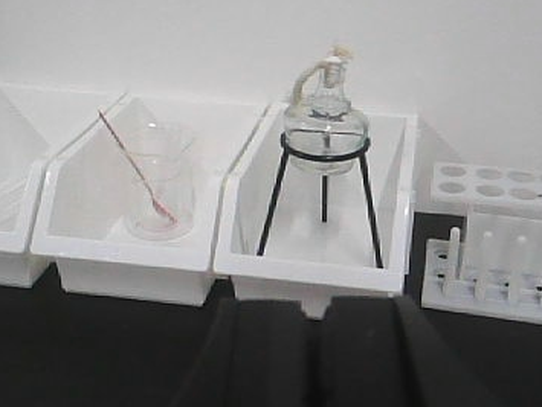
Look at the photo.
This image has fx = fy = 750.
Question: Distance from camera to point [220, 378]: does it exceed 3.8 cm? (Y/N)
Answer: Y

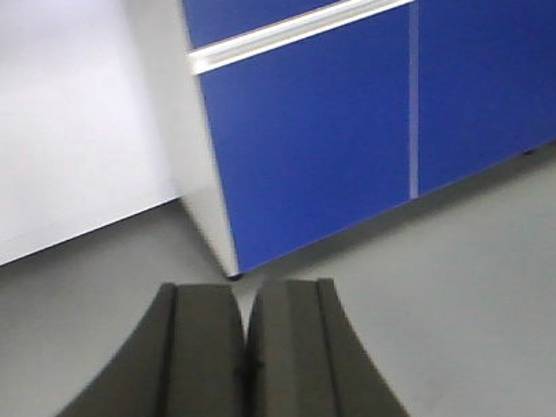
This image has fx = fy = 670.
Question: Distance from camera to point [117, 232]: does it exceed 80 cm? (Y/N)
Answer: Y

